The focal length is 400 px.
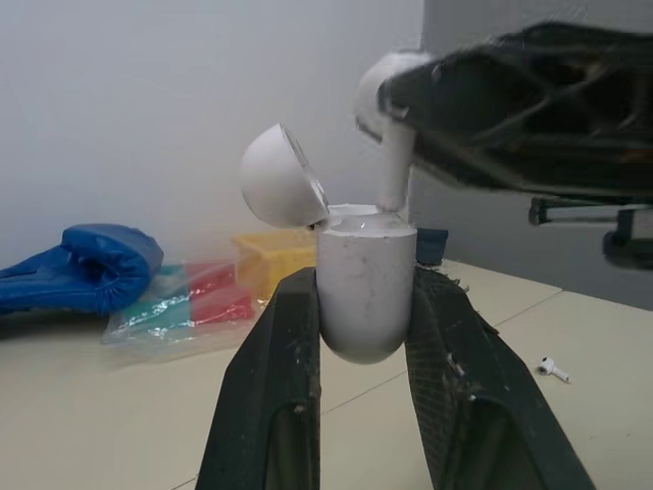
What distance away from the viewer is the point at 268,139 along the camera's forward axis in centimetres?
7.6

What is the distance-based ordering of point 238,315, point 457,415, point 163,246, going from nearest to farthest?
point 457,415
point 238,315
point 163,246

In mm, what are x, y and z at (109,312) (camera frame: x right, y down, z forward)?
(-232, 71, 422)

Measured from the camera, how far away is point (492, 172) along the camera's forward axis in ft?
0.216

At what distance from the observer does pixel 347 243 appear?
77mm

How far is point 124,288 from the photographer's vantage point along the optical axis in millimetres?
424

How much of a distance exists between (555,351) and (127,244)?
0.478 metres

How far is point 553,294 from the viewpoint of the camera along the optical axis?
62.1 cm

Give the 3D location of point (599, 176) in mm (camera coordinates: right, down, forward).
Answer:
(44, -11, 64)

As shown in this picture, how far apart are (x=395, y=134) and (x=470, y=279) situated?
2.199 feet

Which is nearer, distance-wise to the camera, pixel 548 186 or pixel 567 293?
pixel 548 186

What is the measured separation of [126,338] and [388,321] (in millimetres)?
381

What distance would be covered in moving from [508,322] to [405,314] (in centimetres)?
48.7

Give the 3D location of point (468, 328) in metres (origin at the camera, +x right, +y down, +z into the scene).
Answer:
(0.024, 0.014, 0.068)

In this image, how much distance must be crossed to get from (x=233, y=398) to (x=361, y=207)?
4.5cm

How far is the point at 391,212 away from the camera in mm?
82

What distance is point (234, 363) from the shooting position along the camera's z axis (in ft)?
0.216

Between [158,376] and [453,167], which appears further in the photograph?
[158,376]

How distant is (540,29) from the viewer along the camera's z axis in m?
0.060

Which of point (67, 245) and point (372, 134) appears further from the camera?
point (67, 245)

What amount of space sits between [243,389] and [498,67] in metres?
0.063

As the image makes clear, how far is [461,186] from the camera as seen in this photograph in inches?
2.76

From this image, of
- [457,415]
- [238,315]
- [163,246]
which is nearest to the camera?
[457,415]
